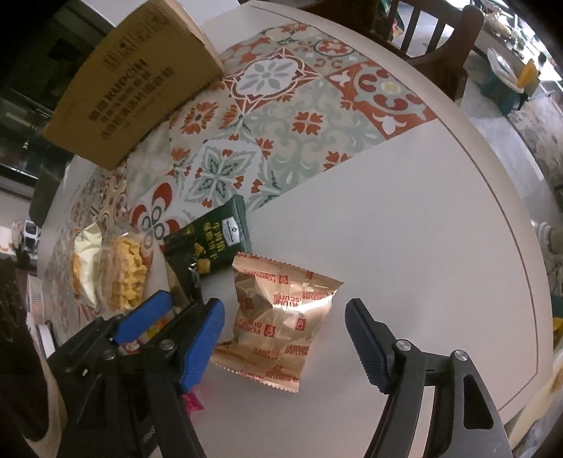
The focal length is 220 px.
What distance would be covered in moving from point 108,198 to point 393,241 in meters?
0.367

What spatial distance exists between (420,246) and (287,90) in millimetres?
183

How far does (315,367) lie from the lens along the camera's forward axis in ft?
0.430

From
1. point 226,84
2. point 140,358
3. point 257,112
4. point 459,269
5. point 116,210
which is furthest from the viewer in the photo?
point 116,210

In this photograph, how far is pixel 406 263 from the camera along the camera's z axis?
12.5 centimetres

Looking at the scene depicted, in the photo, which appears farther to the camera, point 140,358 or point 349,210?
point 349,210

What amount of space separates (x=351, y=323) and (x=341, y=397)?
0.254 ft

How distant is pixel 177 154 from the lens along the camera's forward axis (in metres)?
0.204

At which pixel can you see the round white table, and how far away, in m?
(422, 229), 0.125 m

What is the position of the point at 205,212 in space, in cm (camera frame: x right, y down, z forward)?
(-6.9, -2.6, 17.8)

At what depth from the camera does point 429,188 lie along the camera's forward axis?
127 mm

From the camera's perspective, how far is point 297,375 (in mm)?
118

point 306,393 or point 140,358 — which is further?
point 306,393

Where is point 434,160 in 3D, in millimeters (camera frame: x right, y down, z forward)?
(114, -62, 127)

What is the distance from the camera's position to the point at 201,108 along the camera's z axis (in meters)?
0.209

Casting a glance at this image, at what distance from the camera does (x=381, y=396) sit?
0.371 ft

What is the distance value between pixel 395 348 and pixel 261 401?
0.127 m

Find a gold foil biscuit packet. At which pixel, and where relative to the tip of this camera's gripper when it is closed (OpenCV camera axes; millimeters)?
(282, 317), offset (-3, 4, -17)

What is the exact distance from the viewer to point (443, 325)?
0.110 meters
